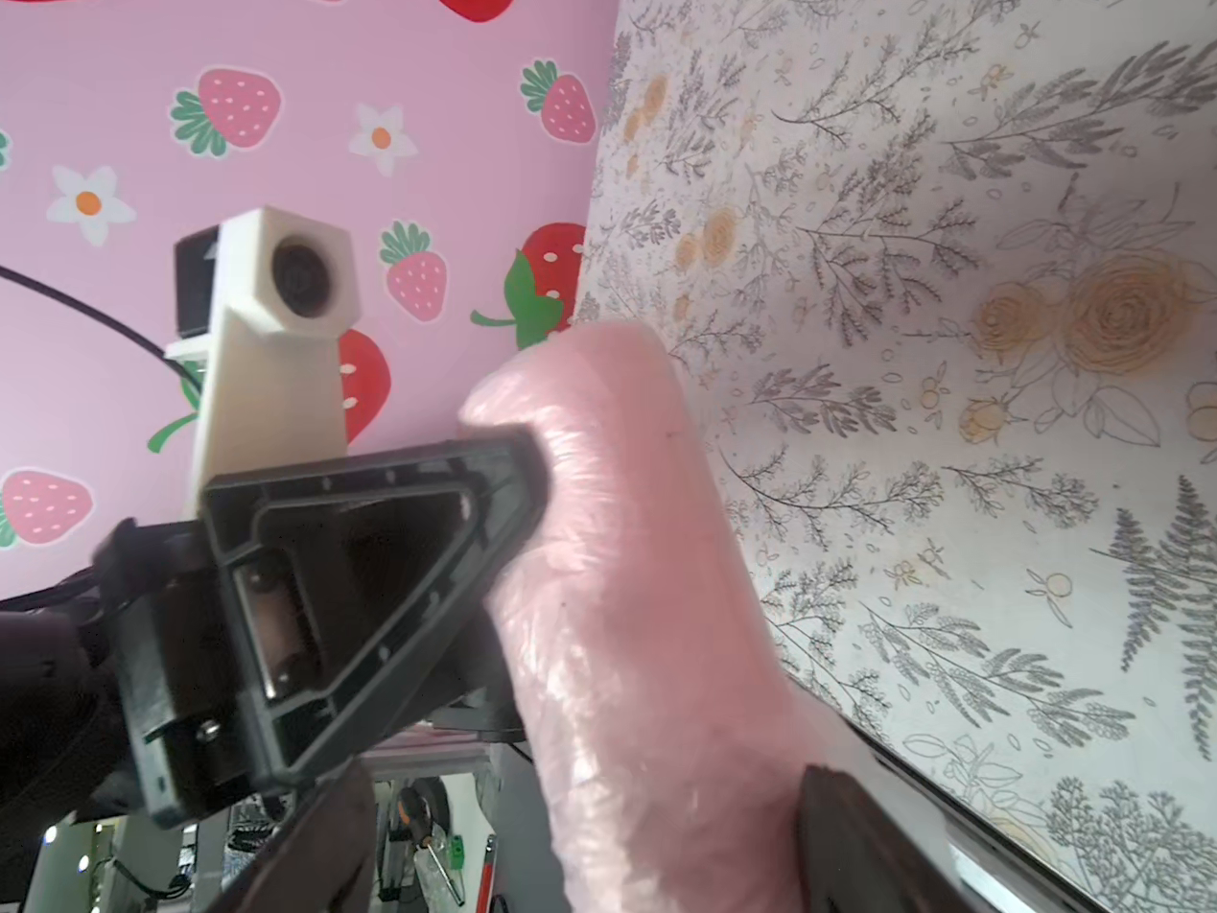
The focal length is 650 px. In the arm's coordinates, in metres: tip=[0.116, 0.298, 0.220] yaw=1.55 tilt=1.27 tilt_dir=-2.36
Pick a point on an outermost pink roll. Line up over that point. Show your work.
Outermost pink roll: at (670, 736)
Spot straight below the gripper: (639, 813)
Offset right in the picture ≈ 0.001 m
Offset up in the picture ≈ 0.011 m
Picture right, in the arm's axes = (cos(yaw), sin(yaw)) = (cos(1.55), sin(1.55)) = (0.021, 1.000)
Picture up, in the arm's axes = (-sin(yaw), cos(yaw)) = (-1.000, 0.021)
Move = offset right × picture right + offset up × picture up = 0.001 × (0.021, 1.000) + 0.011 × (-1.000, 0.021) = (-0.011, 0.001) m
Goal = tip + move = (0.116, 0.298) + (-0.011, 0.001) = (0.105, 0.299) m
Length of the move = √((-0.011)² + 0.001²) = 0.011 m
Lined up to begin with (within 0.02 m)? 0.011 < 0.02, so yes
